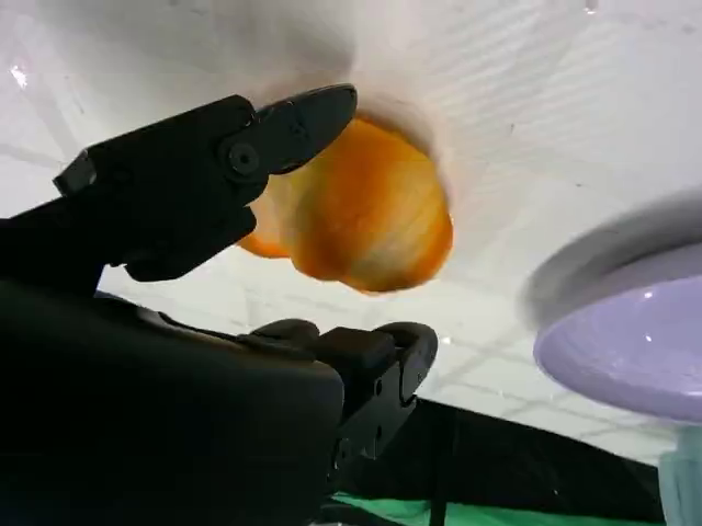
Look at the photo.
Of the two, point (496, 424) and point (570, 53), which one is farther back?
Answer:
Point (496, 424)
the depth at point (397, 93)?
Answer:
13.9 cm
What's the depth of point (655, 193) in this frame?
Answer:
15.1 cm
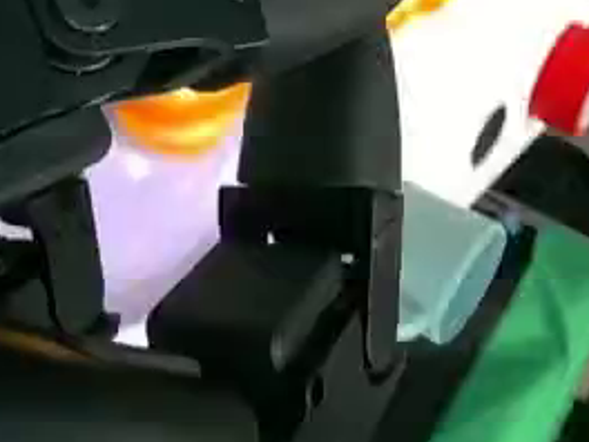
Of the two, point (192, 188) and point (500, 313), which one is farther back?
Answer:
Point (500, 313)
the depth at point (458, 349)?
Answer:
110.3 cm
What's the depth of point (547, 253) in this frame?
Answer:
120.2 cm
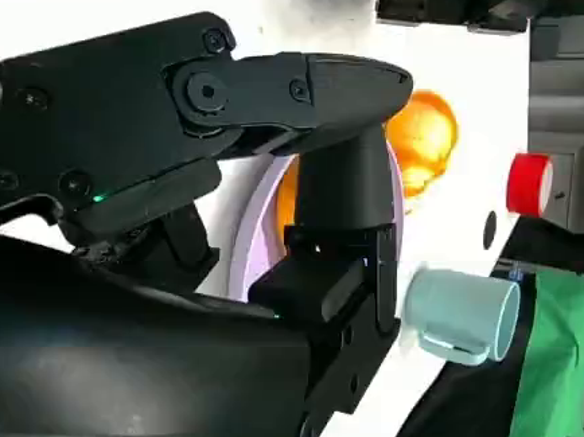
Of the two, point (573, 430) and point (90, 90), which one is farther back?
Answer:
Point (573, 430)
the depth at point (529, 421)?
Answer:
93.2 cm
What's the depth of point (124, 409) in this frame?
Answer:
5.9 cm
